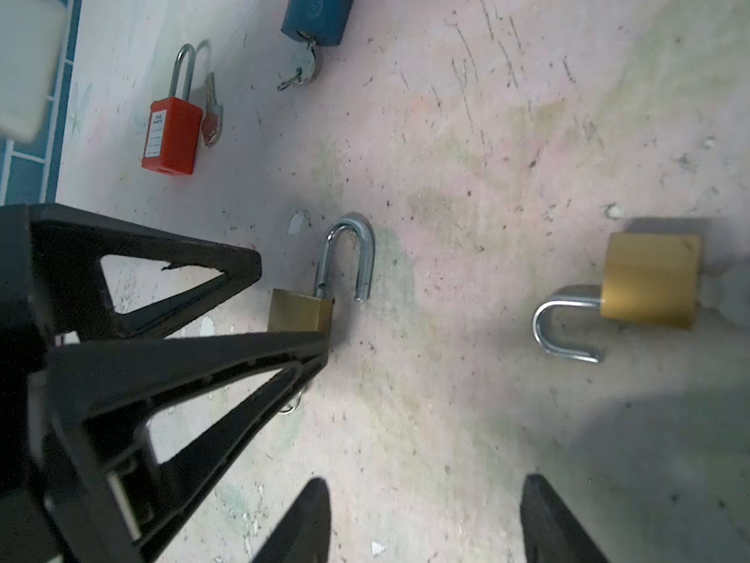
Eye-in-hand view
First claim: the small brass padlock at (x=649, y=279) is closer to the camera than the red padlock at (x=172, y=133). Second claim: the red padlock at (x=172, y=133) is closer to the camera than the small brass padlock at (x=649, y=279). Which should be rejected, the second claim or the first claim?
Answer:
The second claim.
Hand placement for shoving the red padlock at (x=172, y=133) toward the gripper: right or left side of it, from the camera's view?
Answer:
Left.
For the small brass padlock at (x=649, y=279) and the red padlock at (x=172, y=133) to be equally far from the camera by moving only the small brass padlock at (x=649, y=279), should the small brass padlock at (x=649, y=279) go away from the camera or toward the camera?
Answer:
Away from the camera.
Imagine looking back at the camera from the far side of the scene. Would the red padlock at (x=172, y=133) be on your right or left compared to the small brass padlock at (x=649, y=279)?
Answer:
Right.
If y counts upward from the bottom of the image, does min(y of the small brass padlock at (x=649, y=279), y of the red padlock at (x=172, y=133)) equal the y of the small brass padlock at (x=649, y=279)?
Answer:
Yes.
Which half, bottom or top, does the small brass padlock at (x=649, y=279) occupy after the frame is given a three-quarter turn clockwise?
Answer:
Top.
